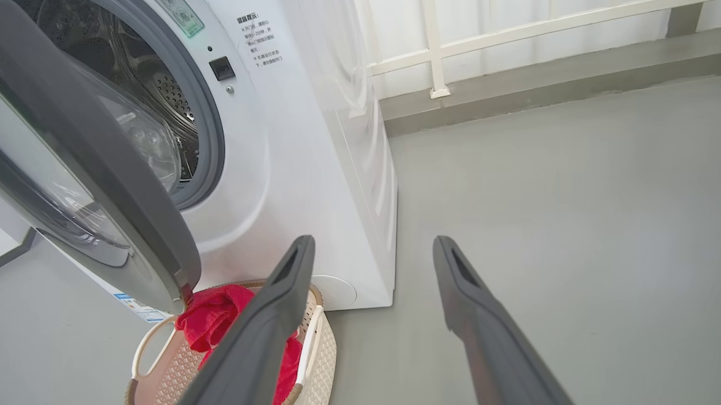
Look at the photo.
Q: From the camera, how far is the surface at x=602, y=13 (centimetres)? No need to be exact.
A: Somewhere near 104 centimeters.
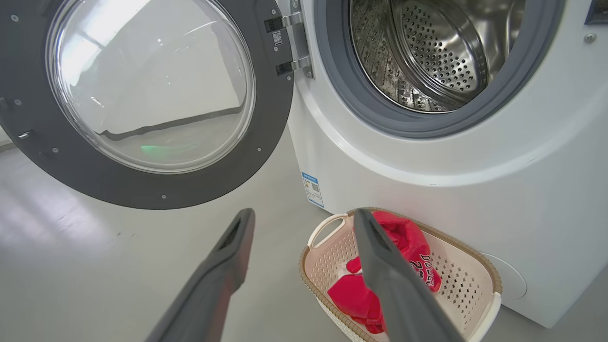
Q: From the camera, how far is the surface at x=259, y=163 (centimetres)? No need to be exact.
A: Somewhere near 55 centimeters.
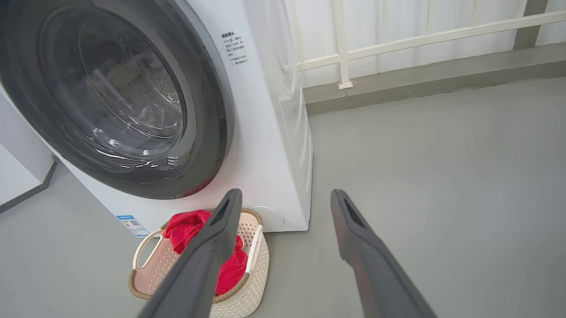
Q: From the camera, how far is the surface at x=214, y=116 (centimetres)? No need to be exact.
A: Somewhere near 39 centimeters.
